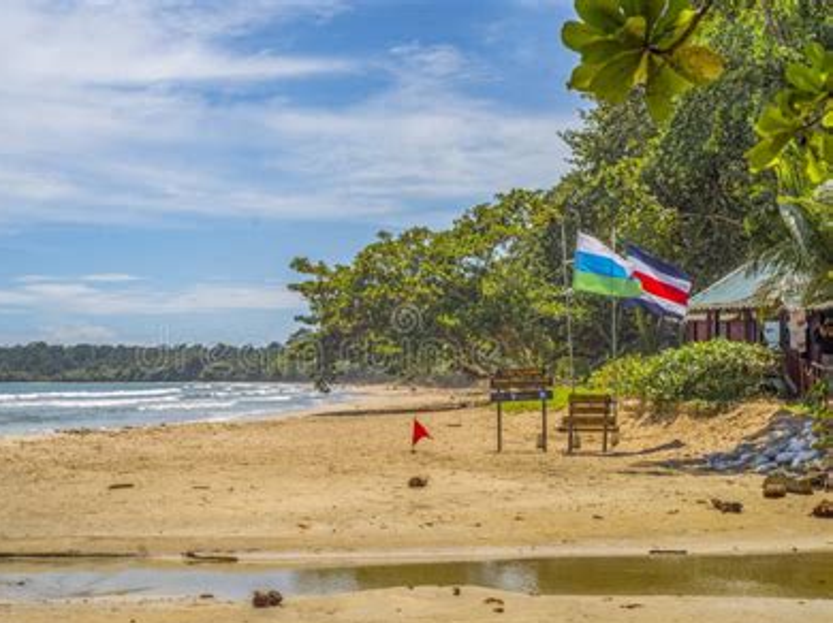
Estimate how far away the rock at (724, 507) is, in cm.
1161.7
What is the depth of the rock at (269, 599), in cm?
784.8
